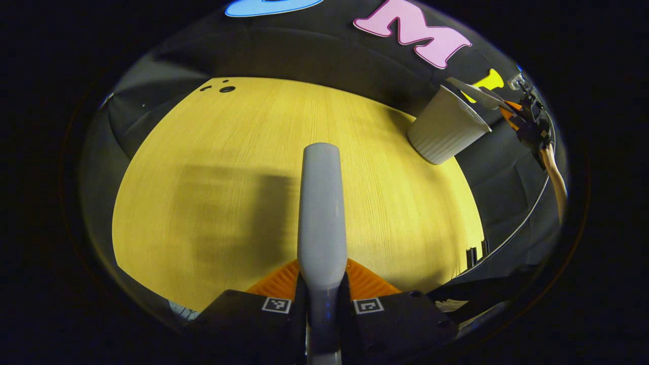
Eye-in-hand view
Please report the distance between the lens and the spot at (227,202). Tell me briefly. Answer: The spot at (227,202) appears at a camera distance of 21.9 centimeters.
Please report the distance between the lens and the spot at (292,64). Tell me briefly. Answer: The spot at (292,64) appears at a camera distance of 39.1 centimeters.
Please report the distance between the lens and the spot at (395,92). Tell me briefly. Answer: The spot at (395,92) appears at a camera distance of 49.0 centimeters.
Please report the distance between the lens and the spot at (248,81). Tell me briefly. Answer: The spot at (248,81) appears at a camera distance of 40.2 centimeters.
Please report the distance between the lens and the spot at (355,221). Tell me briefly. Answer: The spot at (355,221) appears at a camera distance of 26.7 centimeters.
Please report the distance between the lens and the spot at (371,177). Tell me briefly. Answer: The spot at (371,177) appears at a camera distance of 33.1 centimeters.
